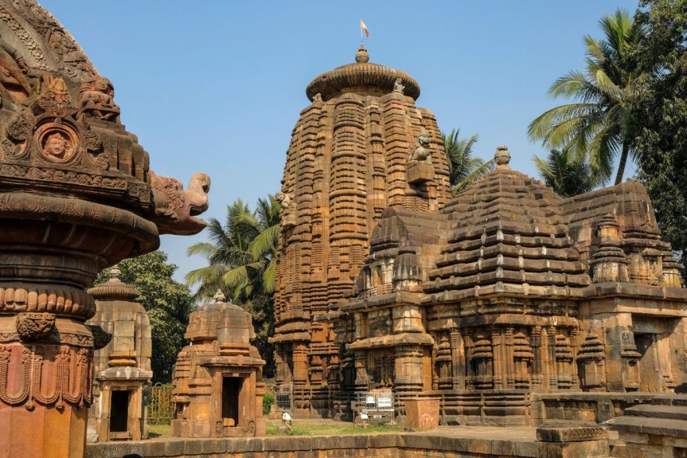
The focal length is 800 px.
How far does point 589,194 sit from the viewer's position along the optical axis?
19875 mm

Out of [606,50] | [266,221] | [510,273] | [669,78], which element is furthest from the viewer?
[266,221]

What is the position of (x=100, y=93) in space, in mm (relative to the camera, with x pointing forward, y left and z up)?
(5297, 1607, 898)

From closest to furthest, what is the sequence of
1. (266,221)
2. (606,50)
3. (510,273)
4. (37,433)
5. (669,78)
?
1. (37,433)
2. (510,273)
3. (669,78)
4. (606,50)
5. (266,221)

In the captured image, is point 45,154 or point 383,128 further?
point 383,128

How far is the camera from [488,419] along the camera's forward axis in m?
17.3

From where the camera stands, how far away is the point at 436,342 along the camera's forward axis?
18.8m

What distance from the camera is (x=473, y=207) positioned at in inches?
807

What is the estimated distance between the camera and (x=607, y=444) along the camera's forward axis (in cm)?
1206

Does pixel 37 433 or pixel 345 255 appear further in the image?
pixel 345 255

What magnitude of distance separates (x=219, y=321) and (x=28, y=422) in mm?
13382

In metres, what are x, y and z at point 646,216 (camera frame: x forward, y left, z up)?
(18.70, -7.09, 0.30)

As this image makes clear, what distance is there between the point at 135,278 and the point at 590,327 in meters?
28.3

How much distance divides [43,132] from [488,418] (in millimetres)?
14258

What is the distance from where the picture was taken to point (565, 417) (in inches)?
643

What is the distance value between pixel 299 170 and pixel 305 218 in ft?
6.63

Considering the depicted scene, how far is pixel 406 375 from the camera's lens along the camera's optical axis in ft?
60.1

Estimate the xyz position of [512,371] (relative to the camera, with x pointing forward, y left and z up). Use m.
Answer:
(17.36, -3.68, -3.09)

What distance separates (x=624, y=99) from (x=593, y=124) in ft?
5.39

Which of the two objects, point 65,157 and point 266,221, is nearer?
point 65,157

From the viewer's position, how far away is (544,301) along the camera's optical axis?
17969 mm

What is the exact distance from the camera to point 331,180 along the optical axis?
28.3 metres

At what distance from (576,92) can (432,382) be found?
15147 mm
